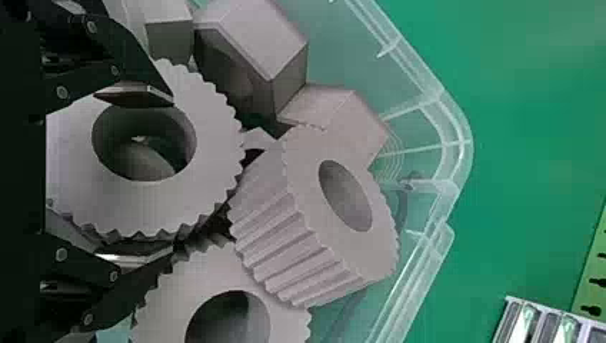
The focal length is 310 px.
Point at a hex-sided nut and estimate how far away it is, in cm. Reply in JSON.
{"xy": [330, 109], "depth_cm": 23.9}
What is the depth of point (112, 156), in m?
0.188
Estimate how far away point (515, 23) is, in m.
0.502
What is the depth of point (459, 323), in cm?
40.1
